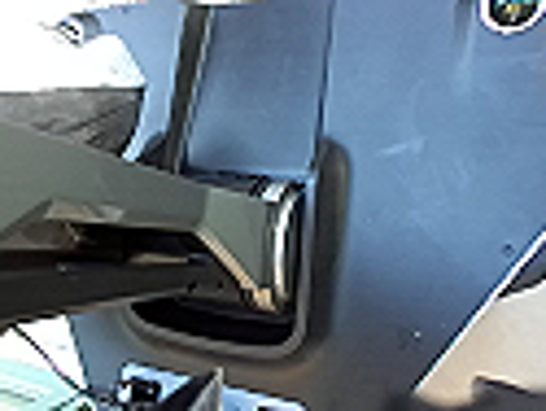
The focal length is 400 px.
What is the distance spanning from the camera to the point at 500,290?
343mm

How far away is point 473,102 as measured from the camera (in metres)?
0.370

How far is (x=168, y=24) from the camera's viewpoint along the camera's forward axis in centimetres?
51.6

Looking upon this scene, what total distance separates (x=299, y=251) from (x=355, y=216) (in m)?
0.068

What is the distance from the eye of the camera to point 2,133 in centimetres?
14.3

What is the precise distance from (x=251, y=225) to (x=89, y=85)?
0.159 m

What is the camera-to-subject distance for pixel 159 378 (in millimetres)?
468

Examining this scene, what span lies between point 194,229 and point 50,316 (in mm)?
102

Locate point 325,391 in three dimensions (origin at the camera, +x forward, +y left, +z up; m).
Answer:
(0.387, -0.052, -0.184)

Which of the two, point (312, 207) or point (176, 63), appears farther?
point (176, 63)

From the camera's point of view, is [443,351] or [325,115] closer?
[443,351]

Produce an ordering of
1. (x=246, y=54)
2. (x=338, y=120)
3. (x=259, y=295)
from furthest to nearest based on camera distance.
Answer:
(x=246, y=54), (x=338, y=120), (x=259, y=295)

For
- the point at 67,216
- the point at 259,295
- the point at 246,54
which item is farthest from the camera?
the point at 246,54

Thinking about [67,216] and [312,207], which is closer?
[67,216]

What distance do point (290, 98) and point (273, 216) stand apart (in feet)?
0.566

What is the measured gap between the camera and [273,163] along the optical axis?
44.2 cm

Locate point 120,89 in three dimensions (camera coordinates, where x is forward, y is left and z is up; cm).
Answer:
(30.8, 11.7, 8.9)

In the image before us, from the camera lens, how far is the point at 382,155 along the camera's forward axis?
391 millimetres

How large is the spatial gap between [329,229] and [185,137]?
22.9 centimetres

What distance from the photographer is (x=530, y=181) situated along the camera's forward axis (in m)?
0.350

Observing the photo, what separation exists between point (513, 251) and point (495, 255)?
15mm

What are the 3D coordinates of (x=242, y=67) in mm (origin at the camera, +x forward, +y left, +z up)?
(492, 38, 171)

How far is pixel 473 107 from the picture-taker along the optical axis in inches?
14.58
